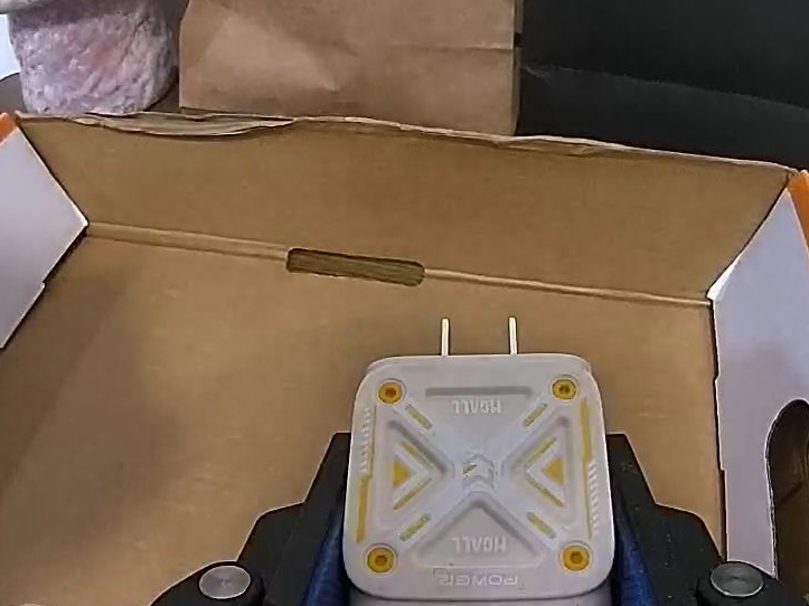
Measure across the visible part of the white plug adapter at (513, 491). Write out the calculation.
True span ≈ 3.7 cm
Opposite edges: (347, 495), (609, 490)
Span in the image = √((609 − 347)² + (495 − 490)²) = 262 px
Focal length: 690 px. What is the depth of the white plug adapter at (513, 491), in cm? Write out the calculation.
Distance from the camera = focal length × true span / span in the image = 690 × 3.7 / 262 = 9.7 cm
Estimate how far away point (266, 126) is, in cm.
23.3
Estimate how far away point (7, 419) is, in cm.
21.2
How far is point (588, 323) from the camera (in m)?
0.253
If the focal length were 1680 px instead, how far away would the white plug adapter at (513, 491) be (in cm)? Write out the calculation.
Distance from the camera = focal length × true span / span in the image = 1680 × 3.7 / 262 = 23.7 cm
